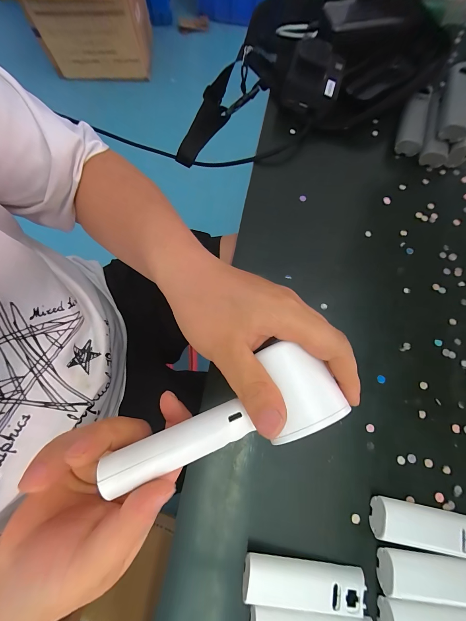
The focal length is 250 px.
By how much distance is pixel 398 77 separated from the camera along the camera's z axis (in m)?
0.362

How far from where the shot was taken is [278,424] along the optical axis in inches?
5.31

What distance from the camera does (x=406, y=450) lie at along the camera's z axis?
0.837ft

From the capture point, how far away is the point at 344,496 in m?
0.244

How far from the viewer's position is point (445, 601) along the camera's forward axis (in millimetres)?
214

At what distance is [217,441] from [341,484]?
0.172m

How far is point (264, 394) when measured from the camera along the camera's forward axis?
0.143 meters

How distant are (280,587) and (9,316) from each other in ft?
1.086

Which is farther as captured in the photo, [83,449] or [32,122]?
[32,122]

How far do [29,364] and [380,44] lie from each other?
2.110 ft

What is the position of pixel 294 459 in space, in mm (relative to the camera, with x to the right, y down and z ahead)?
(61, 149, 253)

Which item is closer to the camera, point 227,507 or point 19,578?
point 19,578

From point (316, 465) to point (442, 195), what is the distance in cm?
36.9

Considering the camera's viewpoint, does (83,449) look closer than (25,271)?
Yes

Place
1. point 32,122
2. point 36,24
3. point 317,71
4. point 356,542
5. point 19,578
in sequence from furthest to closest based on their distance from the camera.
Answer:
point 36,24
point 317,71
point 356,542
point 32,122
point 19,578

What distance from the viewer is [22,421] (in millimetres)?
240

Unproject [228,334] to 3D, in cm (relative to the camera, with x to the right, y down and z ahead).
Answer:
(-0.3, 1.5, 15.1)

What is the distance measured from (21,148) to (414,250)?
1.360ft

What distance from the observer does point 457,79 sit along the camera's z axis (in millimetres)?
315

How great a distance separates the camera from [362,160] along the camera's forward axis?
0.365 metres

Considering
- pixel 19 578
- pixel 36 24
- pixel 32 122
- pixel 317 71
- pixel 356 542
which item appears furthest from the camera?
pixel 36 24

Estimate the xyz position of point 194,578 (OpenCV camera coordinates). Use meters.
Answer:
(-0.034, 0.234, 0.222)

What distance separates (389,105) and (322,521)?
19.41 inches
